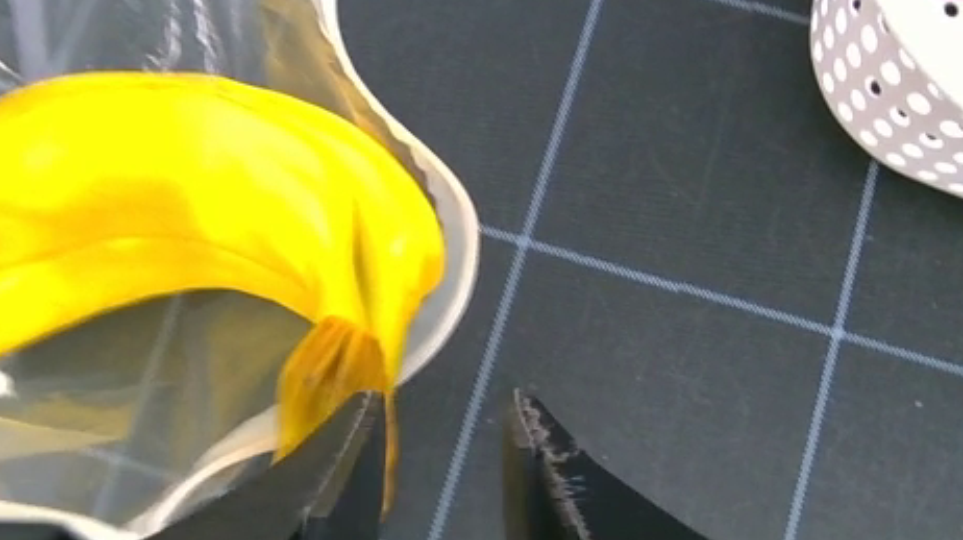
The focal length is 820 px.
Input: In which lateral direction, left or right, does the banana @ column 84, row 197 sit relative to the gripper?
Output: Left.
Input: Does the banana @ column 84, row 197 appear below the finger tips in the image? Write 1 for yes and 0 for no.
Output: 0.
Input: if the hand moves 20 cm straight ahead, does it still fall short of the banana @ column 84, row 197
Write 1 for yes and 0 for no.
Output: 0
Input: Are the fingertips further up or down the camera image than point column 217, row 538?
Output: Up.
